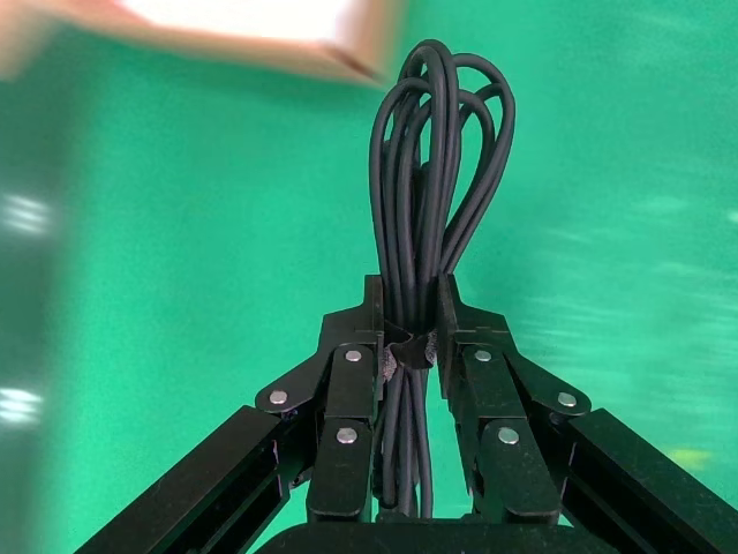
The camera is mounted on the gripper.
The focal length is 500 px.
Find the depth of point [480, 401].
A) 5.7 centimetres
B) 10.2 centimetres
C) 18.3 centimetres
B) 10.2 centimetres
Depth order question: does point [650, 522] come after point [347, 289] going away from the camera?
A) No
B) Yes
A) No
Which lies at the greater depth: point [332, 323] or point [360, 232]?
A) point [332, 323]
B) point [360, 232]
B) point [360, 232]
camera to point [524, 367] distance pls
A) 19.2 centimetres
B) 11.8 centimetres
B) 11.8 centimetres
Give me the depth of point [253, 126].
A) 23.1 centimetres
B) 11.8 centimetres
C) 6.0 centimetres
A) 23.1 centimetres
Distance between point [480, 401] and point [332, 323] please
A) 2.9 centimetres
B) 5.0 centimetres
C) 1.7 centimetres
B) 5.0 centimetres
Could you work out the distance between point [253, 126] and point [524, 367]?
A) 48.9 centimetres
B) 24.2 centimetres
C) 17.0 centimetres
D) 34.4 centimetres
C) 17.0 centimetres
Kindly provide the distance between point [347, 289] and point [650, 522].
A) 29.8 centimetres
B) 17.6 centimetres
B) 17.6 centimetres
